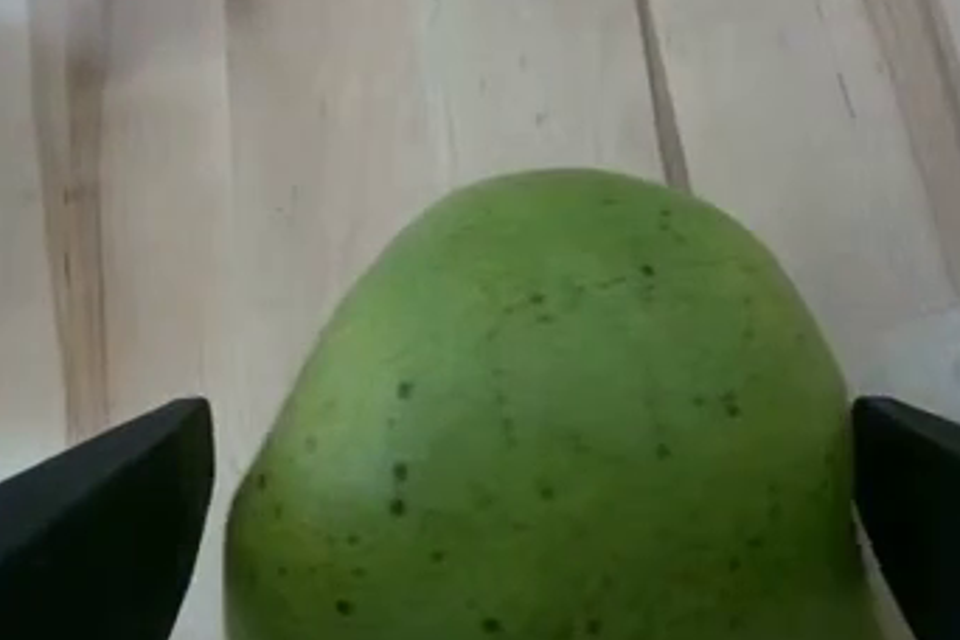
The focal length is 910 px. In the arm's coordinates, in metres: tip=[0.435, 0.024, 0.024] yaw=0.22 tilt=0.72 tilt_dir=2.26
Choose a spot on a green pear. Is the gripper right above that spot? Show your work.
Green pear: at (548, 458)
Spot straight below the gripper: (538, 431)
Error right in the picture ≈ 0.008 m
Error up in the picture ≈ -0.006 m
Picture right, in the arm's axes = (cos(yaw), sin(yaw)) = (cos(0.22), sin(0.22)) = (0.976, 0.218)
Picture up, in the arm's axes = (-sin(yaw), cos(yaw)) = (-0.218, 0.976)
Move = error right × picture right + error up × picture up = 0.008 × (0.976, 0.218) + (-0.006) × (-0.218, 0.976) = (0.009, -0.004) m
Goal = tip + move = (0.435, 0.024) + (0.009, -0.004) = (0.444, 0.020) m
Length of the move = √(0.009² + (-0.004)²) = 0.010 m
Lined up (within 0.02 m)? 0.010 < 0.02, so yes
